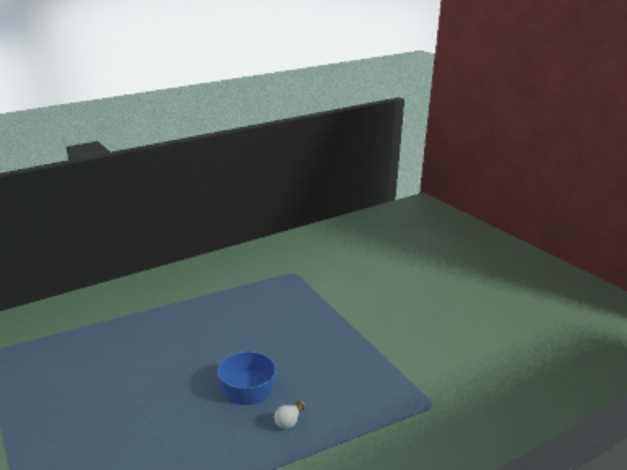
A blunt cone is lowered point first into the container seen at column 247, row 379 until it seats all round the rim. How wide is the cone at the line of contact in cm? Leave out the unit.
8
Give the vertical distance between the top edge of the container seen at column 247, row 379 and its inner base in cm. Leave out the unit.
3
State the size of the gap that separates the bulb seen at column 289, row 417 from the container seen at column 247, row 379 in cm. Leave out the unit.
4
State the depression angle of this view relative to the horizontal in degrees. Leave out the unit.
27
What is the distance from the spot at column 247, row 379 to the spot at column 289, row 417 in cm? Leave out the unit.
12
